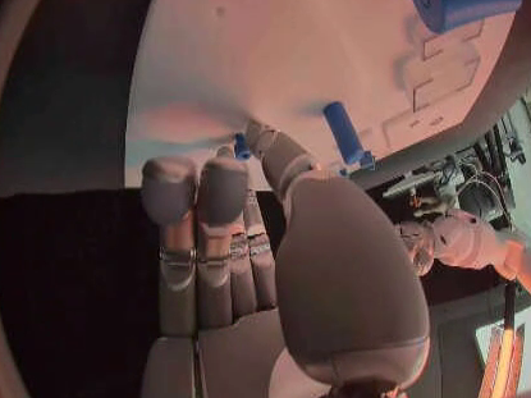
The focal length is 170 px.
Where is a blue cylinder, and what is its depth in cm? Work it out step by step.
Location: (347, 138)
Opposite edges: (331, 104), (356, 162)
Size in pixels = √((356 − 331)² + (162 − 104)²) = 63 px
Actual size ≈ 3.9 cm
Distance = focal length × actual size / size in pixels = 170 × 3.9 / 63 = 10.5 cm
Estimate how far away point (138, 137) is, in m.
0.093
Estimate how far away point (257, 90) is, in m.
0.099
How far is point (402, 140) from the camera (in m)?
0.238
